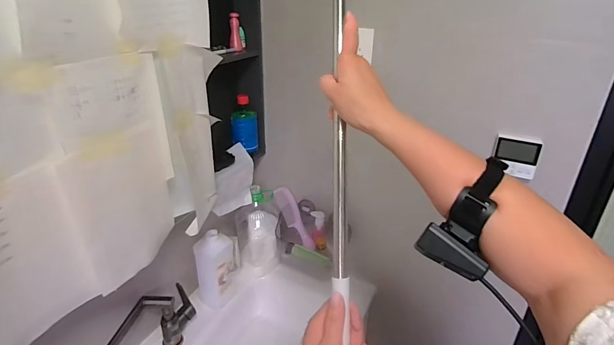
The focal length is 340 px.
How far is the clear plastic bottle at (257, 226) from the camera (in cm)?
106.0
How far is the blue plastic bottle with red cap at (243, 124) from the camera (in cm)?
97.2
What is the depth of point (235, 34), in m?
0.87
